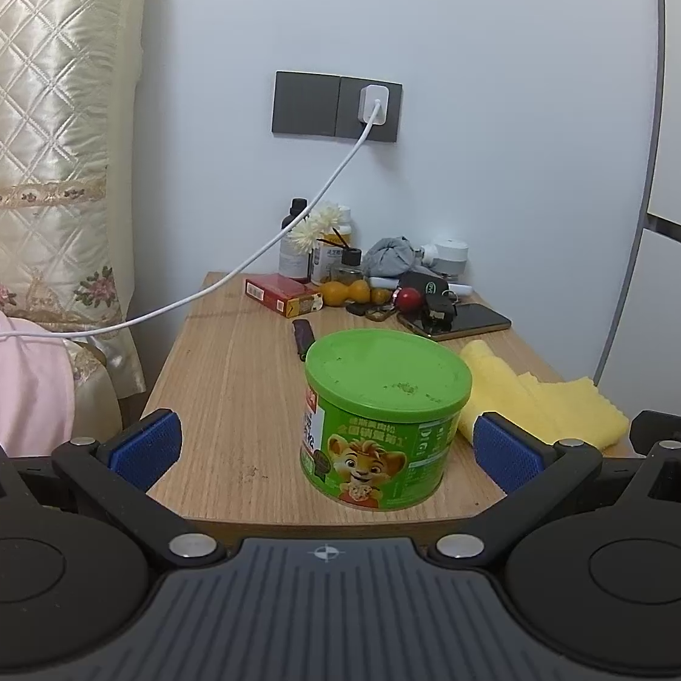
### To hide the phone, which half of the photo should you cover, the right or left?
Right.

### Starting from the centre of the picture, which direction leads toward the phone, left or right?
Right.

